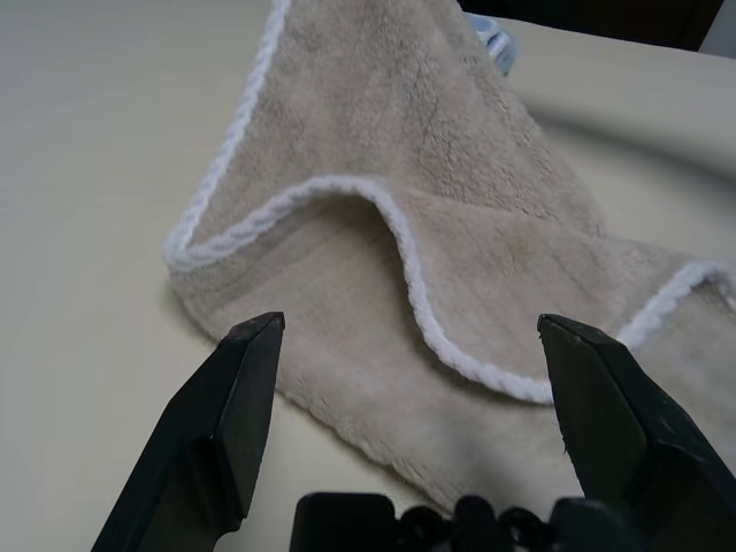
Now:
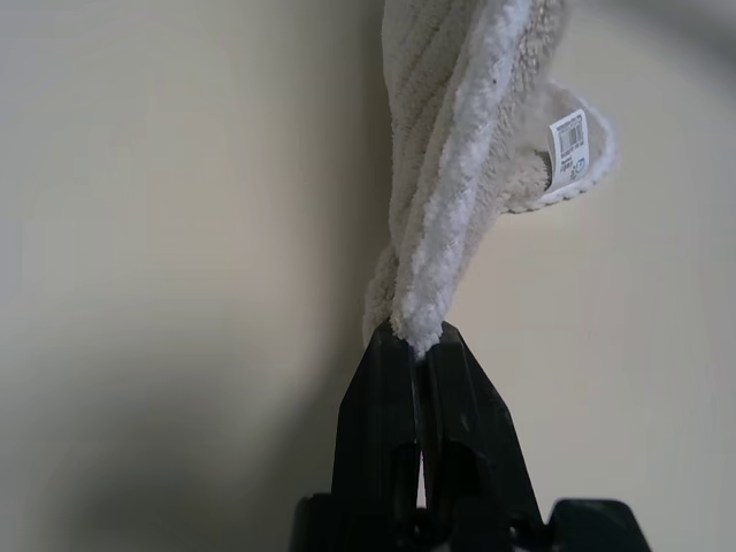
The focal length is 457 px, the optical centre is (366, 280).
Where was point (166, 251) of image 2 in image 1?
[172, 348]
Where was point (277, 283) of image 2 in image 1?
hidden
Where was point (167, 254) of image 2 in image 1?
[172, 350]
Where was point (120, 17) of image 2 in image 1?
[156, 196]
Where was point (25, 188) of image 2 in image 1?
[82, 315]
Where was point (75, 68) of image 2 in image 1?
[123, 233]
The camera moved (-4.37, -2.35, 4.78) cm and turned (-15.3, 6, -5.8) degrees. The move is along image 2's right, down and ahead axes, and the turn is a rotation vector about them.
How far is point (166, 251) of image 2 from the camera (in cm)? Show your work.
Match in image 1: (172, 348)
Lens distortion: small
Without the rotation = (172, 348) rotated by (15.3, -6, 5.8) degrees = (112, 202)
Shift in x = 112 − 166 = -54 px
Pixels from centre = 112 − 366 = -254 px
Depth = (focal length × move right − pixels from centre × move ahead) / shift = (457 × (-4.37) − (-254) × 4.78) / (-54) = (-1997.09 − (-1214.12)) / (-54) = -782.97 / (-54) = 14.5 cm
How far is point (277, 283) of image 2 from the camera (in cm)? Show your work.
Match in image 1: hidden, so can't triangulate
Depth ≈ 15.0 cm
